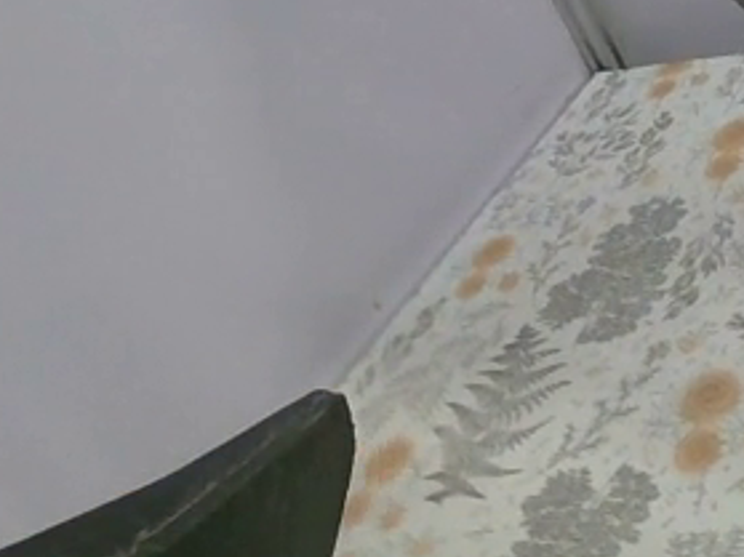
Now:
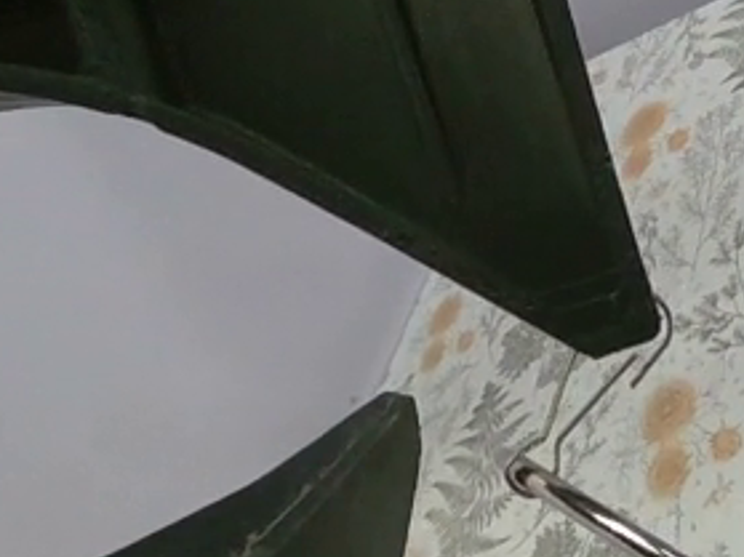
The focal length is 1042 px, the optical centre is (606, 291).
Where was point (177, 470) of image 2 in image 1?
[202, 316]
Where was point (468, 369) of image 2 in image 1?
[506, 307]
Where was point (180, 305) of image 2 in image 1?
[252, 161]
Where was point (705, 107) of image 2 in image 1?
out of view
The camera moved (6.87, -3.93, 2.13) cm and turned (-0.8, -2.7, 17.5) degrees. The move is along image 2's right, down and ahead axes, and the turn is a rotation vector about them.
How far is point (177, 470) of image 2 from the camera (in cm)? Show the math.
Same point in image 1: (202, 316)
Lens distortion: small
Corrected for the turn = (202, 316) rotated by (0.8, 2.7, -17.5) degrees = (281, 412)
Disparity in x = 281 - 177 = 104 px
Pixels from centre = 281 - 606 = -325 px
Depth = (focal length * move right - pixels from centre * move ahead) / disparity = (1042 * 6.87 - (-325) * 2.13) / 104 = (7158.54 - (-692.25)) / 104 = 7850.79 / 104 = 75.5 cm
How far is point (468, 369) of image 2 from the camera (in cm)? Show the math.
Same point in image 1: (506, 307)
Lens distortion: small
Corrected for the turn = (506, 307) rotated by (0.8, 2.7, -17.5) degrees = (562, 314)
Disparity in x = 562 - 468 = 94 px
Pixels from centre = 562 - 606 = -44 px
Depth = (focal length * move right - pixels from centre * move ahead) / disparity = (1042 * 6.87 - (-44) * 2.13) / 94 = (7158.54 - (-93.72)) / 94 = 7252.26 / 94 = 77.2 cm
